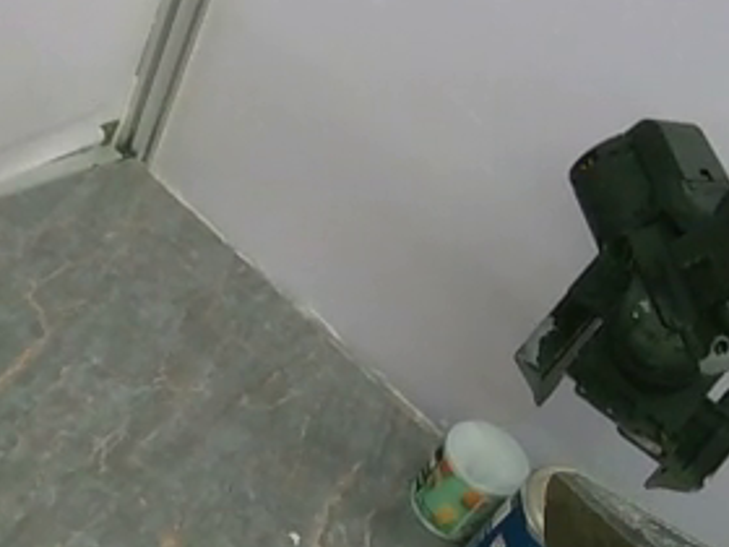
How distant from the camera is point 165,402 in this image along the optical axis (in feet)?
2.467

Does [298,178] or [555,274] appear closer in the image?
[555,274]

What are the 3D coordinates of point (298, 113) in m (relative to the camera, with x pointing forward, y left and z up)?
(0.894, 0.059, 0.137)

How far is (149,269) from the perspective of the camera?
2.808ft

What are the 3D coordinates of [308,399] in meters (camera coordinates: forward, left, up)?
(0.822, 0.046, -0.103)

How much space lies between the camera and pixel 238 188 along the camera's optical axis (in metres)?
0.962

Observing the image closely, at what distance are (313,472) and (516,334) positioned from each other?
0.684ft

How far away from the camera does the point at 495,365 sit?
2.857 ft

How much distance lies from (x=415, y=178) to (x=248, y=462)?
273 millimetres

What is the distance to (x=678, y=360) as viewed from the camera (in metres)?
0.546

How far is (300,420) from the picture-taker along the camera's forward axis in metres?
0.803

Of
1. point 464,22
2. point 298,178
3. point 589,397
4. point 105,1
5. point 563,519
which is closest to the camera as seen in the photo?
point 563,519

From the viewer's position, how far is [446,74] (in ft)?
2.649

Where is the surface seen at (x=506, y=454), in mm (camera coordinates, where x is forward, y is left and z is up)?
(769, -105, -137)

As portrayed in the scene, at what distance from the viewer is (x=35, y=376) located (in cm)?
71.7

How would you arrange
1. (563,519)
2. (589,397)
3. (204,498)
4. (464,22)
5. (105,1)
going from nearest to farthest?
(563,519)
(589,397)
(204,498)
(464,22)
(105,1)

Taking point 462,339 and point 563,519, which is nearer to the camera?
point 563,519

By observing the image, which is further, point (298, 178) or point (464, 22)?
point (298, 178)

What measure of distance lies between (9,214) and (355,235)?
0.297 meters

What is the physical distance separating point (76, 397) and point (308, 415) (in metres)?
0.188

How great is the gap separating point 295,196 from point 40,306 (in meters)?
0.262

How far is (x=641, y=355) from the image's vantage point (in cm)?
56.2

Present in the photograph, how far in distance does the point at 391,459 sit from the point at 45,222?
1.147 ft
